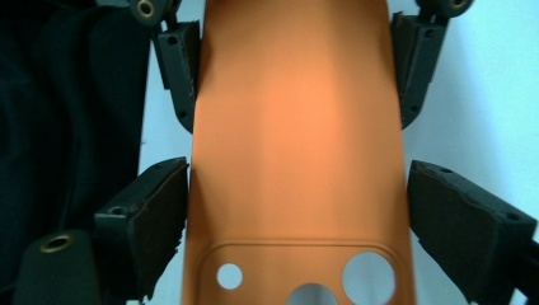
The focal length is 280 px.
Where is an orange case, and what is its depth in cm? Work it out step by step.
Position in the image: (298, 206)
Edge pixels: (193, 152), (402, 152)
Apparent span = 402 - 193 = 209 px
Real span ≈ 6.4 cm
Depth = focal length · real span / apparent span = 280 · 6.4 / 209 = 8.6 cm
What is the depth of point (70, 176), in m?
0.22
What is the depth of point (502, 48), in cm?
18.5
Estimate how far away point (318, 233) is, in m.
0.08
